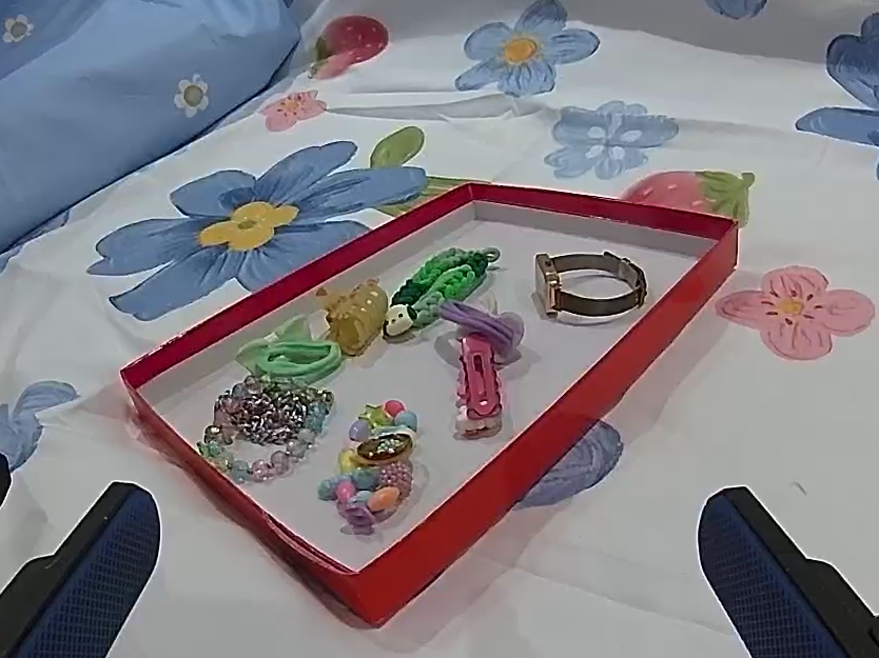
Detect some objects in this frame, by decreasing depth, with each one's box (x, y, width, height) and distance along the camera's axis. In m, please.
green hair tie: [237, 316, 107, 69], 0.339 m
wristwatch: [535, 252, 112, 66], 0.331 m
purple hair scrunchie: [438, 301, 87, 62], 0.303 m
pink hair clip: [440, 302, 85, 136], 0.303 m
colorful bead bracelet: [196, 376, 138, 107], 0.295 m
colorful bead bracelet: [317, 400, 101, 135], 0.241 m

